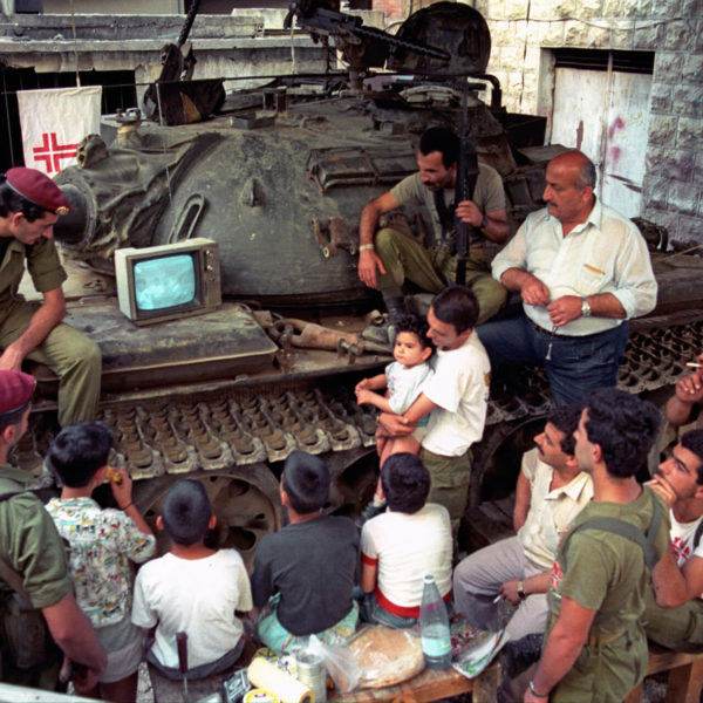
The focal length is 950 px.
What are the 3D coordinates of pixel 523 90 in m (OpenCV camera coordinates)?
(2.55, -3.87, 14.09)

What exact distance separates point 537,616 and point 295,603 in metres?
1.18

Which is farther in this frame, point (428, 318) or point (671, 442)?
point (671, 442)

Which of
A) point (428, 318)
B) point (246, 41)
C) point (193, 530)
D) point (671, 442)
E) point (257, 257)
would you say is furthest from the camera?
point (246, 41)

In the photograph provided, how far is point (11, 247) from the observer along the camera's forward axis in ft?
16.5

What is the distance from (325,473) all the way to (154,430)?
1.65 m

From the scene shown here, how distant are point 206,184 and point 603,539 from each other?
12.4 ft

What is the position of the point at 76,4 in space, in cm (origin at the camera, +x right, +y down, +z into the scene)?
(-495, -626, 1709)

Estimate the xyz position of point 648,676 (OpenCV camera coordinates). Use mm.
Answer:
(1661, 1818, 5301)

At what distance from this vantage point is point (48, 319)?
5.18 meters

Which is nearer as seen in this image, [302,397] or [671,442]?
[302,397]

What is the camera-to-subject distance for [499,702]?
14.9 ft

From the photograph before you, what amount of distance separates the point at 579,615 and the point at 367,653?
116 cm

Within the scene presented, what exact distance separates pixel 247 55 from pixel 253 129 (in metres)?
10.2

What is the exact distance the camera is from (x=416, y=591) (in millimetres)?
4379

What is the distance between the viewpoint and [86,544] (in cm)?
392

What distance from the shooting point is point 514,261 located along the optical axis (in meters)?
5.79

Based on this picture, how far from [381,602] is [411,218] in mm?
2717

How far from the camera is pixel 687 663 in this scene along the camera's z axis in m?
4.61

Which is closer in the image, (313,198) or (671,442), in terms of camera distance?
(313,198)

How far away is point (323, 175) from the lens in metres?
6.14

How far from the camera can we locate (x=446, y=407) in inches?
195

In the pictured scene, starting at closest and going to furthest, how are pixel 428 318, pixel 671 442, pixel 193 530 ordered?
pixel 193 530, pixel 428 318, pixel 671 442
